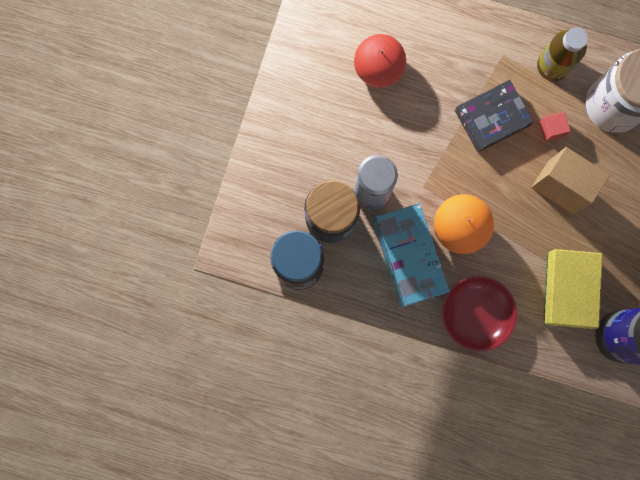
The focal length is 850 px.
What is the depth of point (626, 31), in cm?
215.1
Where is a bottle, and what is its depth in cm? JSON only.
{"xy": [562, 54], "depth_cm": 117.9}
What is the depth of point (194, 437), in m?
2.028
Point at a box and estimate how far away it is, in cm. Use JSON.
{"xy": [570, 181], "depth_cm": 115.4}
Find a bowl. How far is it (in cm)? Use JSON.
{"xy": [479, 313], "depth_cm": 122.2}
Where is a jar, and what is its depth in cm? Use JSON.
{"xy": [331, 211], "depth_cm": 114.1}
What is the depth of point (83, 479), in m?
2.016
